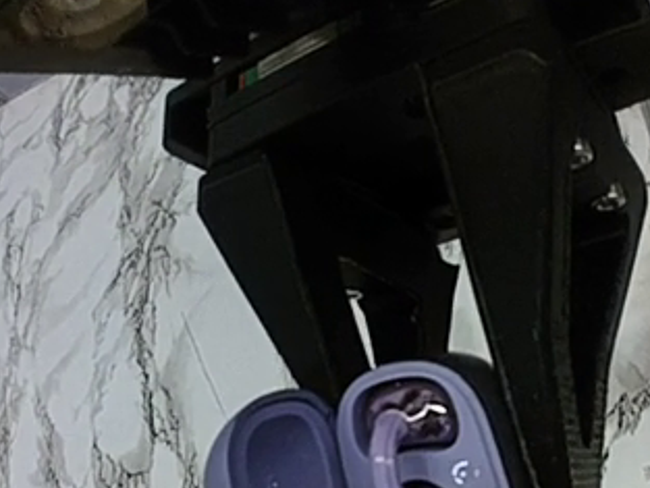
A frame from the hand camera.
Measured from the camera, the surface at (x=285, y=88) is 4.9 in away.
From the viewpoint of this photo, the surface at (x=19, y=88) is 31.9 in away.
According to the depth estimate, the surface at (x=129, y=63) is 3.6 in from the camera.
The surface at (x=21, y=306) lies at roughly 20.9 in from the camera.
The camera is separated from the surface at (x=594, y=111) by 4.6 in.
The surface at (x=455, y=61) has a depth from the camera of 4.1 in.
